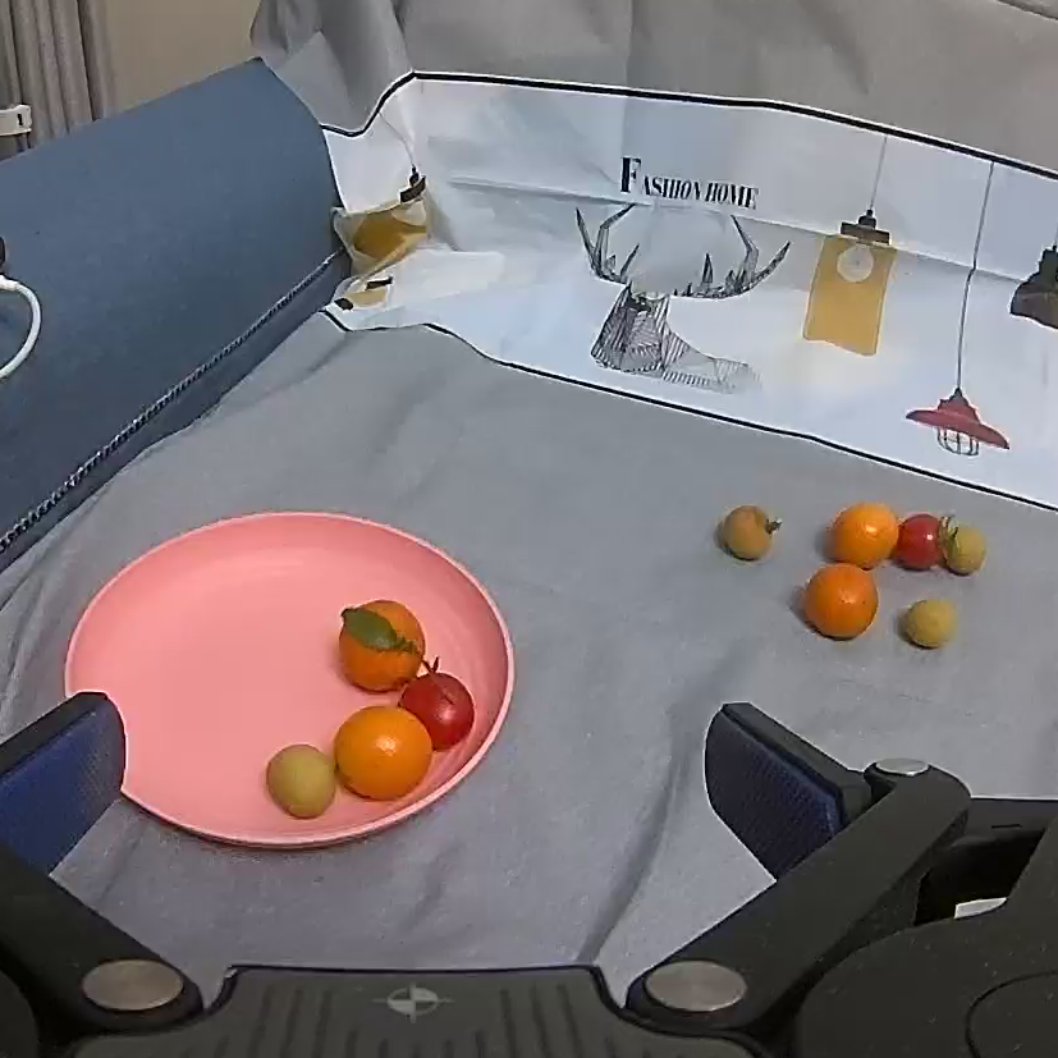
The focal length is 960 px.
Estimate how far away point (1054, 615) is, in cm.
45.3
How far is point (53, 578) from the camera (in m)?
0.446
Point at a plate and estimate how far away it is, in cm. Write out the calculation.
Pixel: (209, 640)
Opposite edges: (65, 680), (512, 680)
Span in the image = 512 - 65 = 447 px
True span: about 19.6 cm
Depth = focal length * true span / span in the image = 960 * 19.6 / 447 = 42.1 cm
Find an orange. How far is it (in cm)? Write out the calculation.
Pixel: (379, 749)
Opposite edges: (334, 752), (431, 752)
Span in the image = 431 - 334 = 97 px
True span: about 3.9 cm
Depth = focal length * true span / span in the image = 960 * 3.9 / 97 = 38.6 cm
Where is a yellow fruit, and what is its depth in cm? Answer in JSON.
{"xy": [749, 530], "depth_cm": 50.3}
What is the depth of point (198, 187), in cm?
59.6
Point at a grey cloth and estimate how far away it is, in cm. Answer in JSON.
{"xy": [586, 796], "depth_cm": 38.1}
